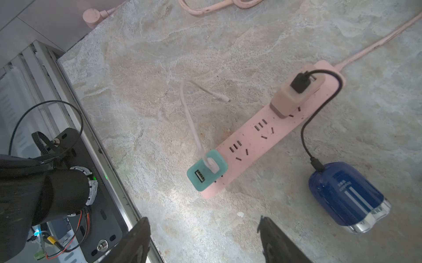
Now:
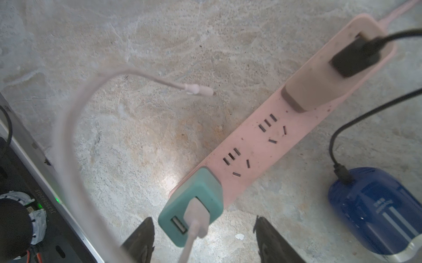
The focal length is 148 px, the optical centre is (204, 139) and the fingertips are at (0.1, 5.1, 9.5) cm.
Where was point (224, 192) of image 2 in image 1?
[229, 171]
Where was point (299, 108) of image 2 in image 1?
[280, 115]
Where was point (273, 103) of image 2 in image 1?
[264, 112]
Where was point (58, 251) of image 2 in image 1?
[101, 214]
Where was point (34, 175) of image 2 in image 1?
[92, 157]
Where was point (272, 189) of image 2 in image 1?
[266, 177]
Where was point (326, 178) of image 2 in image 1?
[308, 171]
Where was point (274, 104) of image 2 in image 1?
[265, 112]
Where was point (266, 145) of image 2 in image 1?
[259, 140]
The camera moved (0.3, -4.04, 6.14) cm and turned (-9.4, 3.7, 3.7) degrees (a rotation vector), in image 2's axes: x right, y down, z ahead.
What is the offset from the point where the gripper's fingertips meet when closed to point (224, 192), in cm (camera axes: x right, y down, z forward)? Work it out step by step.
Same point in image 1: (229, 171)
Lens distortion: small
With the camera's turn undone = (229, 171) rotated by (9.4, -3.7, -3.7) degrees = (220, 145)
Shift in y = 145 − 192 = -47 px
Pixels from centre = 145 − 139 = 6 px
Depth = (focal length × move down − pixels from centre × move ahead) / shift = (148 × (-4.04) − 6 × 6.14) / (-47) = (-597.92 − 36.84) / (-47) = -634.76 / (-47) = 13.5 cm
Right of the camera ≈ 1.9 cm
Down from the camera ≈ 4.6 cm
From the fingertips = (right, down, depth) − fingertips = (1.9, 4.6, 13.5) − (0.1, 5.1, 9.5) = (1.8, -0.5, 4.0) cm
If I closed now, would that point be between the fingertips? no
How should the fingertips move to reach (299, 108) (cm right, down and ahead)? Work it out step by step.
Same point in image 1: (280, 115)
Lens distortion: small
With the camera's turn undone = (280, 115) rotated by (9.4, -3.7, -3.7) degrees = (269, 86)
Shift in x = 269 − 299 = -30 px
Pixels from centre = 269 − 204 = 65 px
Depth = (focal length × move right − pixels from centre × move ahead) / shift = (148 × 0.3 − 65 × 6.14) / (-30) = (44.4 − 399.1) / (-30) = -354.7 / (-30) = 11.8 cm
Right of the camera ≈ 7.6 cm
Down from the camera ≈ -2.3 cm
From the fingertips = (right, down, depth) − fingertips = (7.6, -2.3, 11.8) − (0.1, 5.1, 9.5) = (7.5, -7.4, 2.3) cm
If I closed now, would that point be between the fingertips? no
